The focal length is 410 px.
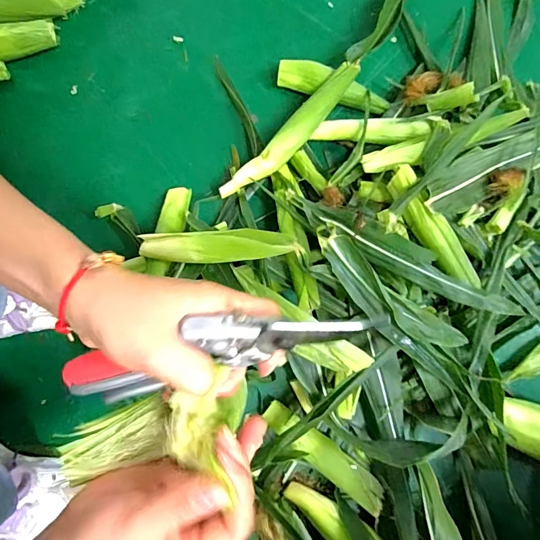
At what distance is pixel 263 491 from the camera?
1.588 feet

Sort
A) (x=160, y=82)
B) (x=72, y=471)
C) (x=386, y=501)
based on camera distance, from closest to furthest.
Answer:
(x=72, y=471)
(x=386, y=501)
(x=160, y=82)

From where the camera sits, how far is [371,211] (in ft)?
1.683

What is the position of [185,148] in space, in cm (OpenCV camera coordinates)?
(-12.2, -17.4, 56.2)

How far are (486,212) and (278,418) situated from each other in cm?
34.0

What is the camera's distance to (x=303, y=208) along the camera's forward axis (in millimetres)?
495

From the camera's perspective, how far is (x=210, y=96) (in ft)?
1.849

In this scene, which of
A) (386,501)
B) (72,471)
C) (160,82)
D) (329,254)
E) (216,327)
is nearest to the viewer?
(216,327)

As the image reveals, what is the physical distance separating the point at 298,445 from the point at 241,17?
1.949ft

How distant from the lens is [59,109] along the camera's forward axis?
1.822ft

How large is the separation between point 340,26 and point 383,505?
0.644 metres

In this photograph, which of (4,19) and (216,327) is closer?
(216,327)

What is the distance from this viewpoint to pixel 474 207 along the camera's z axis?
0.484 metres

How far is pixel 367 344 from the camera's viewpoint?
50.1 centimetres

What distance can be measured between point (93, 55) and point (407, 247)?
1.709 feet

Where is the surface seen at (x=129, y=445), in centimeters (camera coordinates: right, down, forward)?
(-9.5, 11.6, 27.3)

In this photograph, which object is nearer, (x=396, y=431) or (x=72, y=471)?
(x=72, y=471)

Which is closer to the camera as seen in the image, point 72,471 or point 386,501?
point 72,471

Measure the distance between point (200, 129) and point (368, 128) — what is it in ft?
0.753

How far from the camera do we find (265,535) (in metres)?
0.459

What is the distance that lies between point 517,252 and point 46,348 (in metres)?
0.591

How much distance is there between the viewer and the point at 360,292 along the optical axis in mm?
454

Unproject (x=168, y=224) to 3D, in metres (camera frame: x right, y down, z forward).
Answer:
(-0.130, -0.059, 0.503)
